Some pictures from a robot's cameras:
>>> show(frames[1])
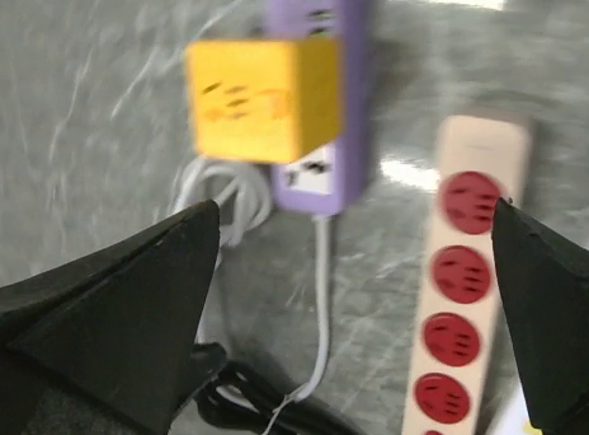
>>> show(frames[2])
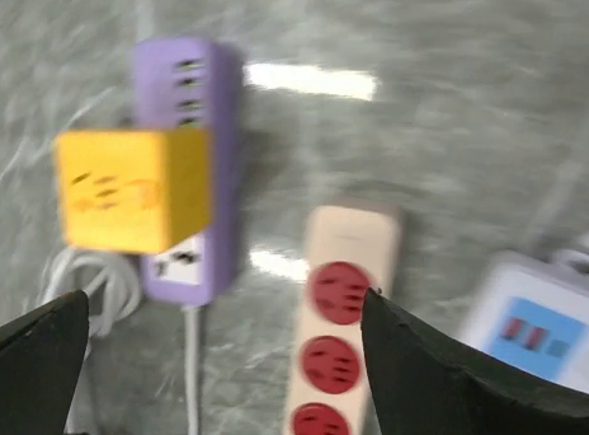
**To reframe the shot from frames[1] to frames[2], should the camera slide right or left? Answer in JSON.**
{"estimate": "right"}

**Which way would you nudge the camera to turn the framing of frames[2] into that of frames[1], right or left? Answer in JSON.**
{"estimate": "left"}

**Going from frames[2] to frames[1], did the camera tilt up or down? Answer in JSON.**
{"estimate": "down"}

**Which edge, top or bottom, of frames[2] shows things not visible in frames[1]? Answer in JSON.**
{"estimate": "top"}

